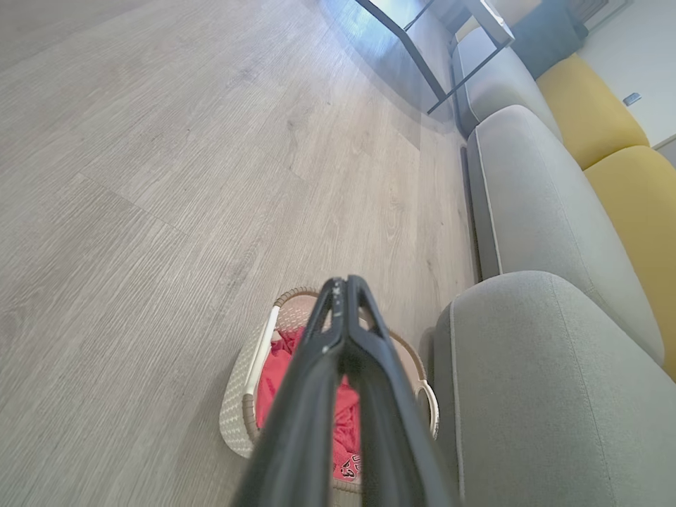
Q: Camera-wise, the spot at pixel <126, 34> or the spot at pixel <626, 310>, which is closer? Use a full sentence.
A: In this photo, of the spot at pixel <126, 34> and the spot at pixel <626, 310>, the one closer to the camera is the spot at pixel <126, 34>.
Q: If I'm looking through this camera, how far away is the spot at pixel <400, 163>? [centimeters] Use a full sentence.
A: The photo places the spot at pixel <400, 163> at a depth of 122.5 cm.
Q: quick q: the spot at pixel <463, 320> under 50 cm from the cam? (Y/N)
A: N
Q: Depth to the spot at pixel <594, 20>, please. [centimeters] Use a full sentence.
A: The range from the camera to the spot at pixel <594, 20> is 311.8 cm.
Q: Identify the one closer to the camera: the spot at pixel <431, 20> or the spot at pixel <455, 253>. Use a full sentence.
A: In the depth comparison of the spot at pixel <431, 20> and the spot at pixel <455, 253>, the closer one is the spot at pixel <455, 253>.
